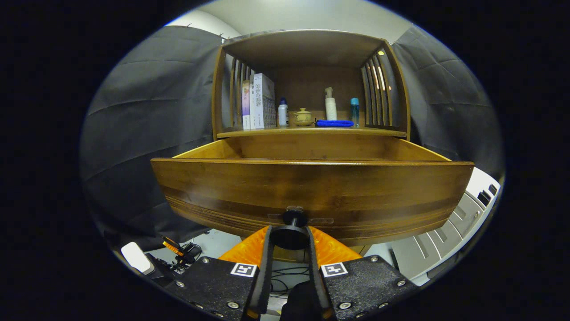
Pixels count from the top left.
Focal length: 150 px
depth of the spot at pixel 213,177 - 153 mm
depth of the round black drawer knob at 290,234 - 115 mm
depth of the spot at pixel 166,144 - 634 mm
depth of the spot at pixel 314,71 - 555 mm
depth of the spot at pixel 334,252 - 84 mm
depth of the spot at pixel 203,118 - 838 mm
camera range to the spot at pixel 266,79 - 470 mm
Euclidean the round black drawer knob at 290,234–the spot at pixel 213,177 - 110 mm
